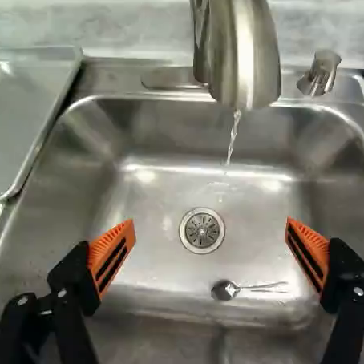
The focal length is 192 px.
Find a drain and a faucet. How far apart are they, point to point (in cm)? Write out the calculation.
Drain: at (201, 230), depth ≈ 47.8 cm
Faucet: at (245, 51), depth ≈ 12.0 cm
Difference across the image ≈ 21.2 cm
Depth difference = 47.8 - 12.0 = 35.8 cm
Straight-line distance = √(difference across the image² + depth difference²) = √(21.2² + 35.8²) = 41.6 cm
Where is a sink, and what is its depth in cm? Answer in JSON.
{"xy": [146, 207], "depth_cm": 49.2}
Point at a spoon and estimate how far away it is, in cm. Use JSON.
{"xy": [225, 290], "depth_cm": 42.7}
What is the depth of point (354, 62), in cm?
37.9
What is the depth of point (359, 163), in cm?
31.1
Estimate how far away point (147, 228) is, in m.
0.477
